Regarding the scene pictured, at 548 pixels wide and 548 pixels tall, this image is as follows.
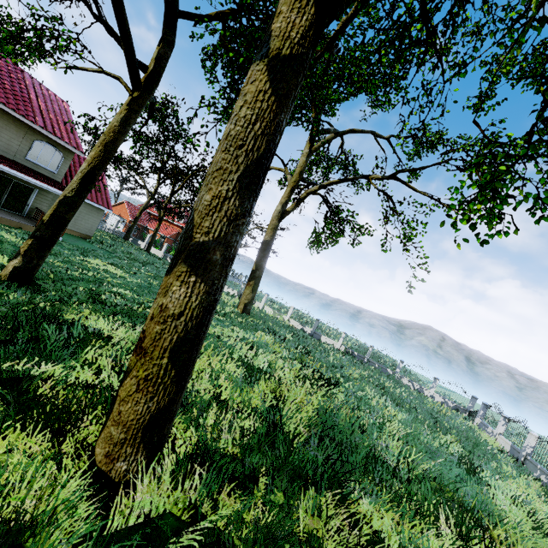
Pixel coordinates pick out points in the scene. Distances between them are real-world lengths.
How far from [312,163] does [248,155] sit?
96.5ft

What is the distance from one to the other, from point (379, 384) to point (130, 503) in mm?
18251

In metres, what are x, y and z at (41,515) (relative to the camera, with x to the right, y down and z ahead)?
(-2.74, 2.85, 3.23)

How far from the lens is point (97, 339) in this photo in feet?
24.9

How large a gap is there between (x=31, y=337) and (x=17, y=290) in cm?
431

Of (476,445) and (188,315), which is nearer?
(188,315)

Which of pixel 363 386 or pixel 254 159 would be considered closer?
pixel 254 159

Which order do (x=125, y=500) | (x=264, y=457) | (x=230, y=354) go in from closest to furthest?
(x=125, y=500), (x=264, y=457), (x=230, y=354)

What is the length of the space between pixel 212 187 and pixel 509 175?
7.11 metres

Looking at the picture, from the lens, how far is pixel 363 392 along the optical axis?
15.4 meters

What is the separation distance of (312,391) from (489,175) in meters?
9.11

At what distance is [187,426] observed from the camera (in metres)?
5.98

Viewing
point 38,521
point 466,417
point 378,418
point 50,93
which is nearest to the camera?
point 38,521

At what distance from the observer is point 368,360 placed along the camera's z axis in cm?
2758

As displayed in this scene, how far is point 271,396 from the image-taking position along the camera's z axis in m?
8.69

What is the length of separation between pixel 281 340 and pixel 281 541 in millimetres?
15382

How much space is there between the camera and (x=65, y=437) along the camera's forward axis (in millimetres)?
4422

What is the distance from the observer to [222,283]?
3959 mm

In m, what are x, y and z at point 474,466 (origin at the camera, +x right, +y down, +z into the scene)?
(8.93, 8.55, 12.19)

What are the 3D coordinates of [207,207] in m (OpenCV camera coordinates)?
(-0.89, -0.89, 3.66)

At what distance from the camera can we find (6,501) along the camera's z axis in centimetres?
300

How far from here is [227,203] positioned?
3.68m
